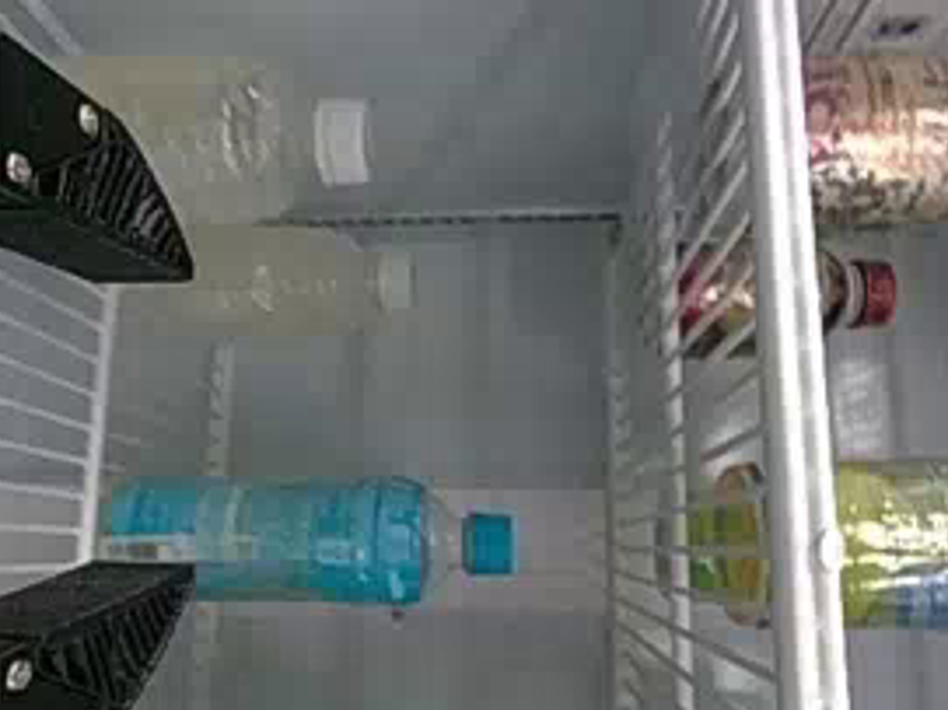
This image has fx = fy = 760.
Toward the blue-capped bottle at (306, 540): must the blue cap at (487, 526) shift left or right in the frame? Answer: left
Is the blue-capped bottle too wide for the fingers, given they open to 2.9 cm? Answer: yes
